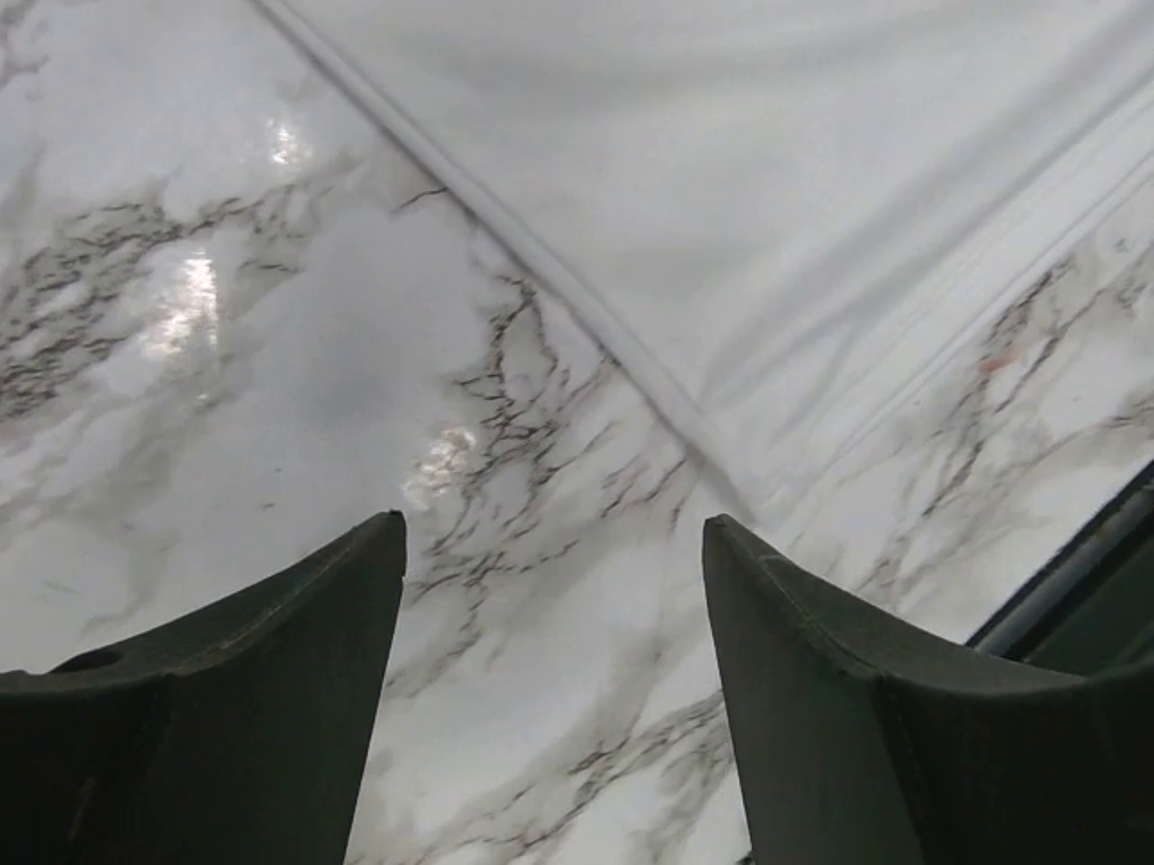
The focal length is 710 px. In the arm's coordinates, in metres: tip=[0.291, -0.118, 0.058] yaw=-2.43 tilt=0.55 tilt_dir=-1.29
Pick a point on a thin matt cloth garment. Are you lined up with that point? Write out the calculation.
Thin matt cloth garment: pixel (779, 197)
Where the gripper would land: (517, 451)
Offset right in the picture ≈ 0.069 m
Offset up in the picture ≈ 0.063 m
Picture right, in the arm's axes = (cos(yaw), sin(yaw)) = (cos(-2.43), sin(-2.43)) = (-0.757, -0.653)
Picture up, in the arm's axes = (-sin(yaw), cos(yaw)) = (0.653, -0.757)
Move = offset right × picture right + offset up × picture up = 0.069 × (-0.757, -0.653) + 0.063 × (0.653, -0.757) = (-0.011, -0.093) m
Goal = tip + move = (0.291, -0.118) + (-0.011, -0.093) = (0.280, -0.211) m
Distance to move = √((-0.011)² + (-0.093)²) = 0.094 m
Lined up (within 0.02 m)? 0.094 ≥ 0.02, so no
